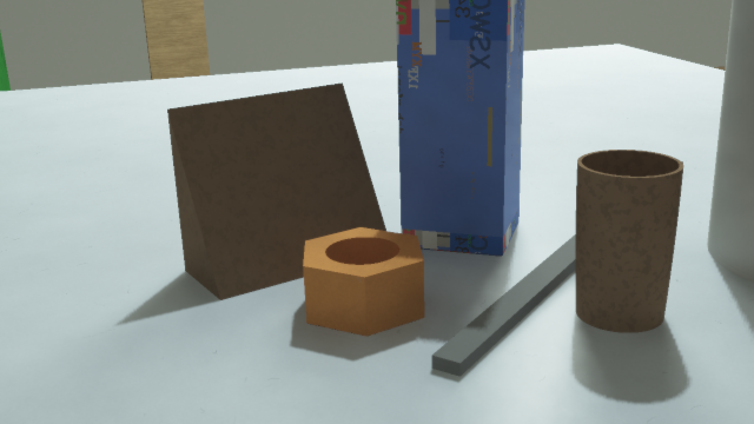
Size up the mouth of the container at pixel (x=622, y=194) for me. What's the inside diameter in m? ~0.03 metres
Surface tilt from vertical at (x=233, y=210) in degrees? ~28°
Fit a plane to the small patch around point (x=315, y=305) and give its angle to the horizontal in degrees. ~90°
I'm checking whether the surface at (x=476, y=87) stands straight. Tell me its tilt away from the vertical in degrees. ~0°
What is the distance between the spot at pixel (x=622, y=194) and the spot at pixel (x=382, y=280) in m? ~0.08 metres
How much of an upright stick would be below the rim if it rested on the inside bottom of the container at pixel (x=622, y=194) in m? ~0.05 metres
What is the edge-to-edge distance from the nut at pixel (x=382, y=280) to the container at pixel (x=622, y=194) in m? ~0.05 metres
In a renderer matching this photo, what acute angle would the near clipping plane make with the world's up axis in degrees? ~19°
